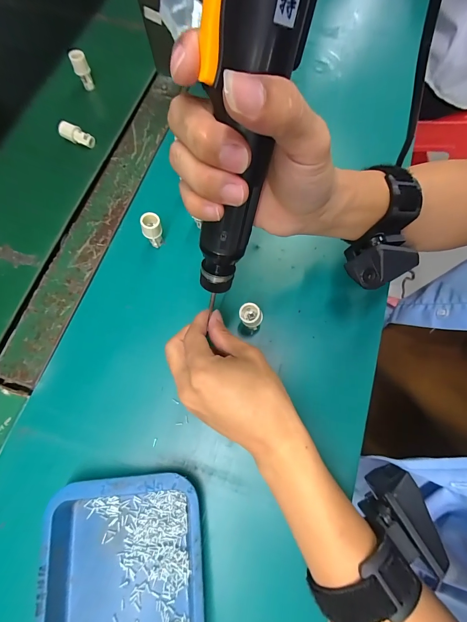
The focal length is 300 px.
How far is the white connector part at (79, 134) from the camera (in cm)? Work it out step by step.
Edge pixels: (58, 125), (95, 145)
Physical size ≈ 5.4 cm
Size in pixels = √((95 − 58)² + (145 − 125)²) = 42 px
Distance from the camera = focal length × physical size / size in pixels = 300 × 5.4 / 42 = 38.6 cm
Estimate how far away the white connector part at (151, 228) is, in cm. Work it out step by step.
Edge pixels: (148, 212), (156, 248)
Physical size ≈ 3.9 cm
Size in pixels = √((156 − 148)² + (248 − 212)²) = 37 px
Distance from the camera = focal length × physical size / size in pixels = 300 × 3.9 / 37 = 31.6 cm
